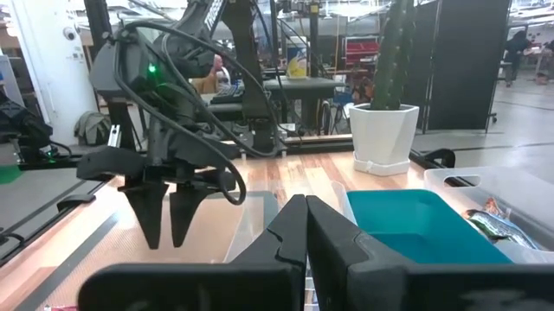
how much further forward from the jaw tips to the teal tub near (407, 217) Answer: 0.252 metres.
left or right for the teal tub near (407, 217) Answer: Right.
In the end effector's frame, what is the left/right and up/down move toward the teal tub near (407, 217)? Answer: Right 0.177 metres and down 0.168 metres.
